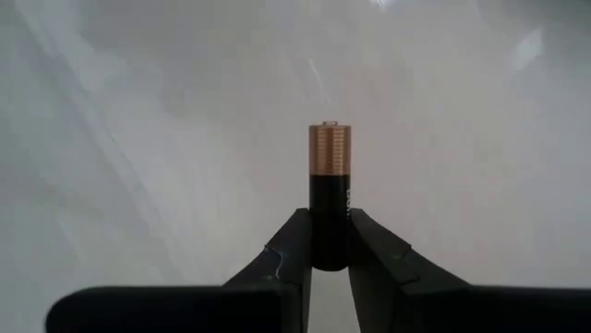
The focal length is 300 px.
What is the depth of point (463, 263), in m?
0.149
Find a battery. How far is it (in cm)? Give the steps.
Position in the image: (329, 134)
Edges: (309, 196), (349, 196)
Span in pixels = 349 − 309 = 40 px
Physical span ≈ 1.3 cm
Distance from the camera = focal length × physical span ÷ span in pixels = 300 × 1.3 ÷ 40 = 9.8 cm
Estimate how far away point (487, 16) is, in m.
0.202
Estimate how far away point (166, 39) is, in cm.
20.3
